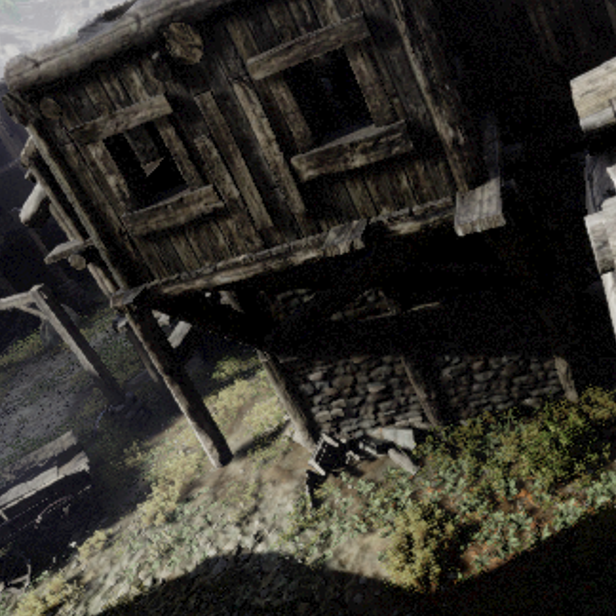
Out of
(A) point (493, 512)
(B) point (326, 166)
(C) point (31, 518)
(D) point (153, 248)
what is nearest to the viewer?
(B) point (326, 166)

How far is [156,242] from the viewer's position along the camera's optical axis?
777cm

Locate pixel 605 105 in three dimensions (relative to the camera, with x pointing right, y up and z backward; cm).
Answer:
(192, 130, -357)

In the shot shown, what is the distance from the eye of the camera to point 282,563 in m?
10.3

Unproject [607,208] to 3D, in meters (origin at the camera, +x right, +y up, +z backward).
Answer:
(1.04, 0.35, -1.98)

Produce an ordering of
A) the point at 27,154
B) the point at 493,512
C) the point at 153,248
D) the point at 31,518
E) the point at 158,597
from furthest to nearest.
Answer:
1. the point at 31,518
2. the point at 158,597
3. the point at 27,154
4. the point at 493,512
5. the point at 153,248

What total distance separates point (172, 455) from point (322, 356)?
5.57 metres

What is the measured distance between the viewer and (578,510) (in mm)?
8215

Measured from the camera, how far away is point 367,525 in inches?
395

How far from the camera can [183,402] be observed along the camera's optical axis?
12633mm

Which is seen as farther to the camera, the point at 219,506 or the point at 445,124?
the point at 219,506

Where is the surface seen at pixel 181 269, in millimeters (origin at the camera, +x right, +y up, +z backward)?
(-1540, 547, -7897)

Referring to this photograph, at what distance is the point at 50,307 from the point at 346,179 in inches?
413

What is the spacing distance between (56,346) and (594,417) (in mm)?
20532

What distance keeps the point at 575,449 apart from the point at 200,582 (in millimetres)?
6288

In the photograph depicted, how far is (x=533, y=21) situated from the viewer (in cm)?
709

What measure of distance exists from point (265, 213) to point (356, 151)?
1382mm

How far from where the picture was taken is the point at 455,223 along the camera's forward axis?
585 centimetres

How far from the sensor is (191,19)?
19.7ft

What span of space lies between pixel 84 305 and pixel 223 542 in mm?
18322

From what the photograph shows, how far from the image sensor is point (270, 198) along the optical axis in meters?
6.99

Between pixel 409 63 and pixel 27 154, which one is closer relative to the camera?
pixel 409 63
